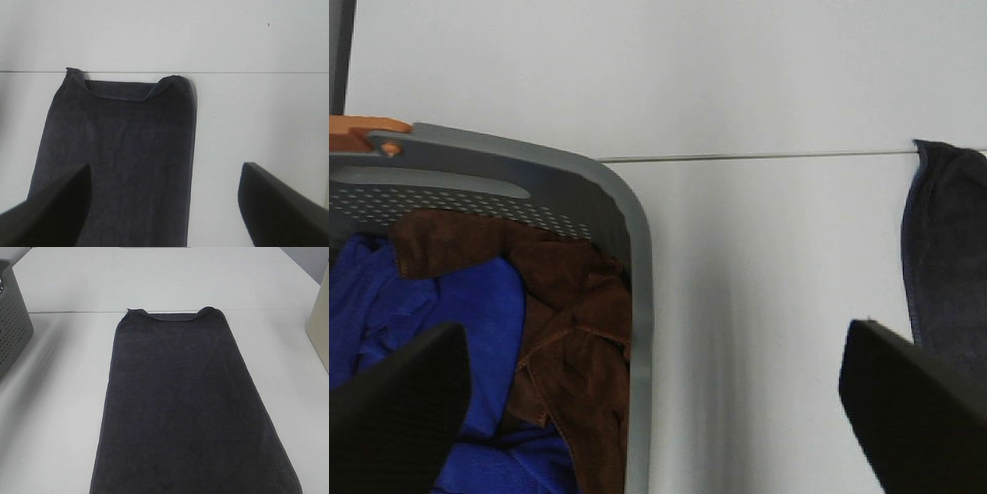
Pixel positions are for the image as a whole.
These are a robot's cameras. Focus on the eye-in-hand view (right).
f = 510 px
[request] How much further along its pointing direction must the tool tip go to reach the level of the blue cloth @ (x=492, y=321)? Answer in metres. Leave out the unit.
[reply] 0.197
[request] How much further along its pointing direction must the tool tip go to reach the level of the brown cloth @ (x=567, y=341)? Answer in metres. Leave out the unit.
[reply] 0.206
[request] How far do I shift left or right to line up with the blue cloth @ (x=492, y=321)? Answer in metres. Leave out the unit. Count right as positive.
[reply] -0.107
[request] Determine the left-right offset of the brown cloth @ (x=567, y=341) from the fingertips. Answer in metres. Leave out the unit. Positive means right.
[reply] -0.060
